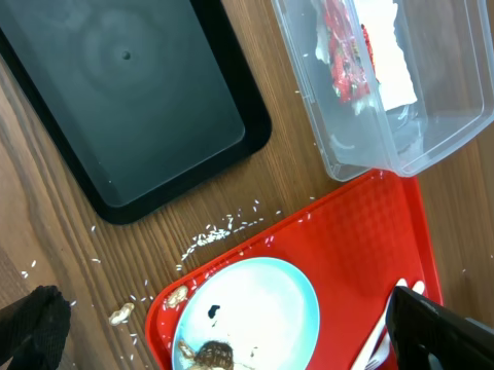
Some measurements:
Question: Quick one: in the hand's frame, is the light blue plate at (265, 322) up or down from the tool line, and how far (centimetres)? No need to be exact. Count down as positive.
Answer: +24

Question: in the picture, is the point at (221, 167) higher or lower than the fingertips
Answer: higher

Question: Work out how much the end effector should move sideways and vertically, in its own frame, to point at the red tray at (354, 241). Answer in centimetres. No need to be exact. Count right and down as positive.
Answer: +17, +19

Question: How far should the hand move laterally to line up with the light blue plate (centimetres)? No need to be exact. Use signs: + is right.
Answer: +4

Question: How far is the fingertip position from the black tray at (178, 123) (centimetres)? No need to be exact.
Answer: 27

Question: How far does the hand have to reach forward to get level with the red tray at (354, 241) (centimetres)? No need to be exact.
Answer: 30

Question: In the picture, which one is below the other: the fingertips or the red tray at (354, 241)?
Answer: the fingertips

